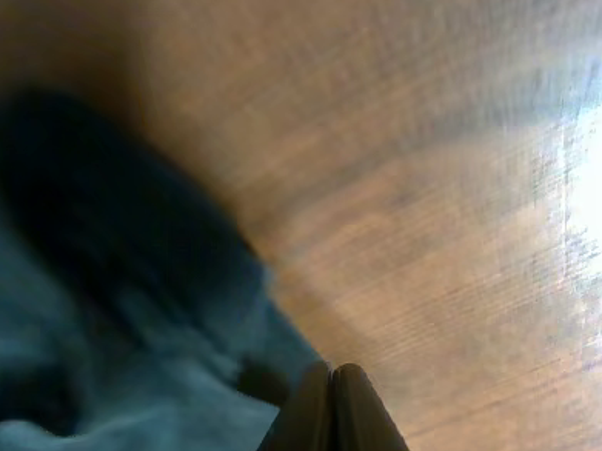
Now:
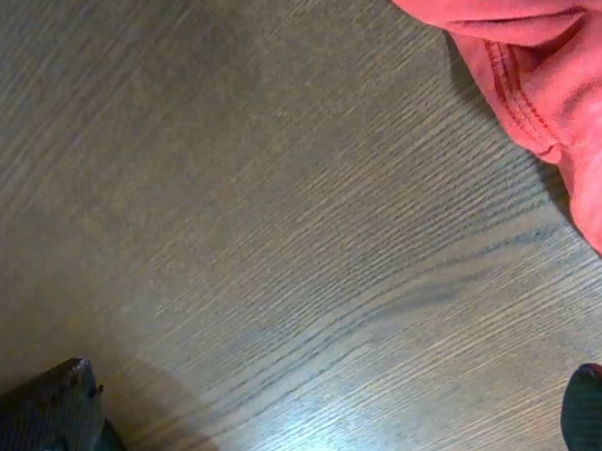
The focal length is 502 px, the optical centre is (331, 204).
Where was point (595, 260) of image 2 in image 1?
out of view
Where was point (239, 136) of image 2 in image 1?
out of view
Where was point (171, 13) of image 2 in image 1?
out of view
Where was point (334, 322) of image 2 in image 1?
[308, 156]
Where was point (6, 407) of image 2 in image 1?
on the gripper
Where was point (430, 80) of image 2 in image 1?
out of view
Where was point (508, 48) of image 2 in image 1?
out of view
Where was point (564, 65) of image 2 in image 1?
out of view
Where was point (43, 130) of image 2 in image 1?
out of view
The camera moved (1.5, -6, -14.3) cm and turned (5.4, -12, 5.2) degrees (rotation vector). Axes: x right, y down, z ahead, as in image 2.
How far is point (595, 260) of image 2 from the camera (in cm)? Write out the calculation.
Same point in image 1: out of view, so can't triangulate
Depth ≈ 21.4 cm
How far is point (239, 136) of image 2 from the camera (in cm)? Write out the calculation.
Same point in image 1: out of view, so can't triangulate
Depth ≈ 22.2 cm
